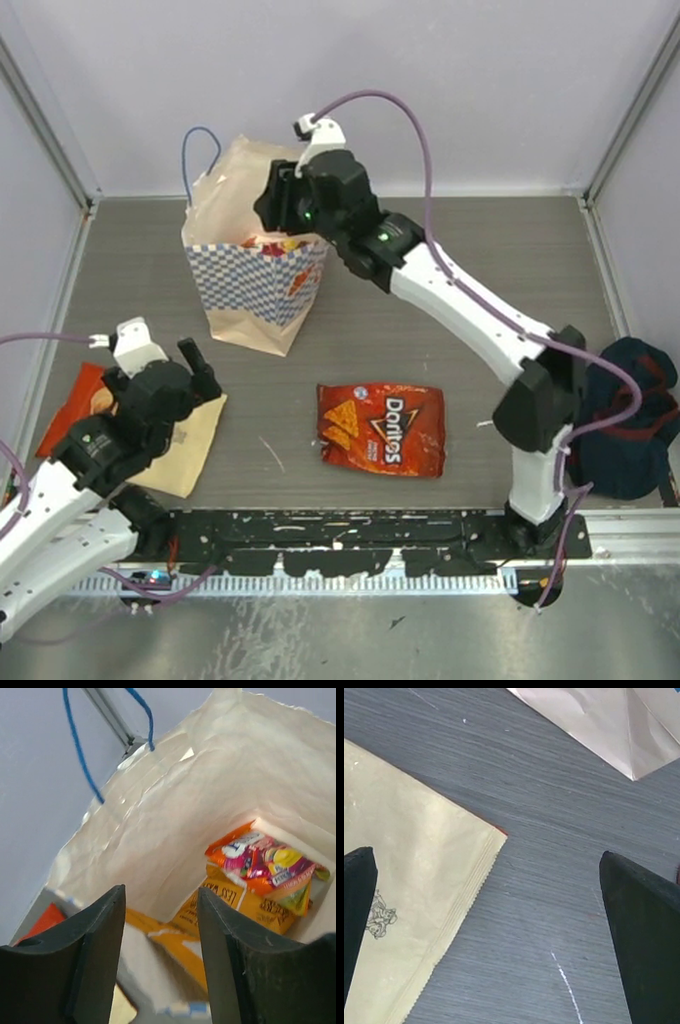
[request] Fingertips: closer than 12 in to the packet located at (375,813)? True or false?
[reply] true
